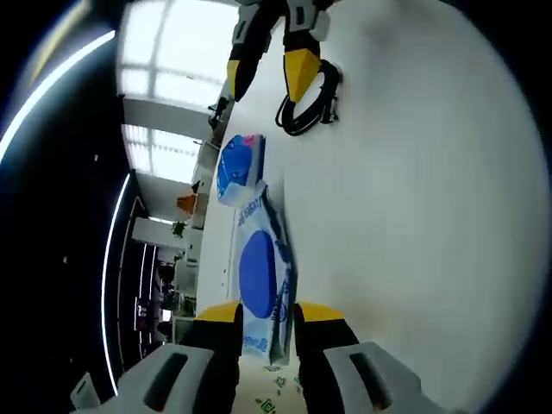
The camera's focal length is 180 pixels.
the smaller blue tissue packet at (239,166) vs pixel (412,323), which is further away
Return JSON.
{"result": "smaller blue tissue packet at (239,166)"}
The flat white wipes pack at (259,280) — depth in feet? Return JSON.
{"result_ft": 0.7}
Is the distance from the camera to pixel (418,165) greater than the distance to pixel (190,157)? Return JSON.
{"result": false}
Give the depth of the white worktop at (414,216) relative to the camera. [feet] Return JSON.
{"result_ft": 0.3}
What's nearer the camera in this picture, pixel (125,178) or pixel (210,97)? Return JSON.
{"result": "pixel (210,97)"}
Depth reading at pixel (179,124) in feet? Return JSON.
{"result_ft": 9.0}
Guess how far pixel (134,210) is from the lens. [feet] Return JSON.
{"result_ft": 14.8}
